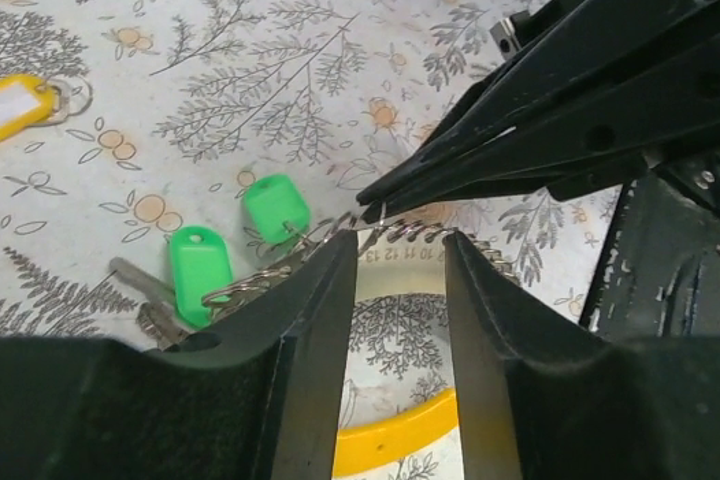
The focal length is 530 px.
If you removed whichever of the yellow tag at column 17, row 101 or the green tag at column 275, row 204 is further right in the image, which would remain?
Answer:
the yellow tag
If you had to point to where the yellow tag at column 17, row 101 isn't, would you point left or right of centre?
Answer:
right
